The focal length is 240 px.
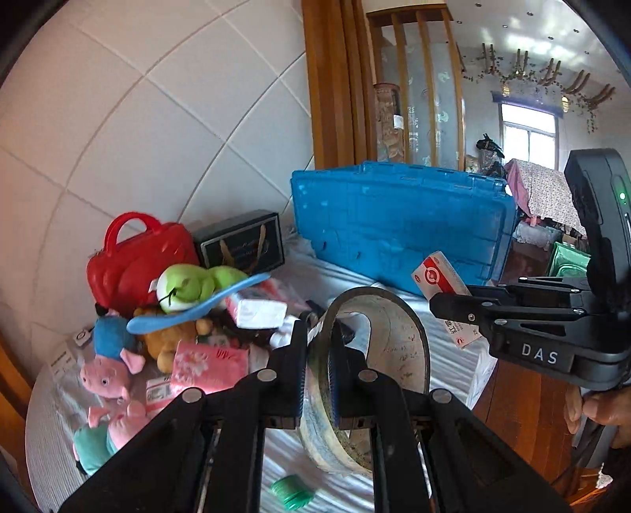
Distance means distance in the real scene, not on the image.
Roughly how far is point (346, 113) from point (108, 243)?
3.629 ft

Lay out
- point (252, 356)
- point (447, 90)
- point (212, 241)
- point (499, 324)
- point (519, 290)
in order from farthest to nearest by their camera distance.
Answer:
point (447, 90), point (212, 241), point (252, 356), point (519, 290), point (499, 324)

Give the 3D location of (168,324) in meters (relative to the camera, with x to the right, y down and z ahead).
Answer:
(-0.247, 0.098, 0.351)

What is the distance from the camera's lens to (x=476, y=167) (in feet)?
10.184

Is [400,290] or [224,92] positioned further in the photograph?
[224,92]

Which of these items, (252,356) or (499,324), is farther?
(252,356)

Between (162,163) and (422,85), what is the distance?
1.754m

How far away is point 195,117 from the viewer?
0.639m

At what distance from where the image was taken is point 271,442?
0.291 metres

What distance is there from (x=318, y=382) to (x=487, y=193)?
440mm

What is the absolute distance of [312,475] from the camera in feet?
0.788

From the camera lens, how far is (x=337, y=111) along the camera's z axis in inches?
38.82

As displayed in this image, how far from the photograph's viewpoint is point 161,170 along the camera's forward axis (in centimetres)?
61.9

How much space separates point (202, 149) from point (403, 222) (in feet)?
2.261

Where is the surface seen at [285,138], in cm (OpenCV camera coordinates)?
(-12.5, -57.1, 96.5)

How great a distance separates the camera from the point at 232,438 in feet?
0.165

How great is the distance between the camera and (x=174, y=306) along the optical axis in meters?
0.405
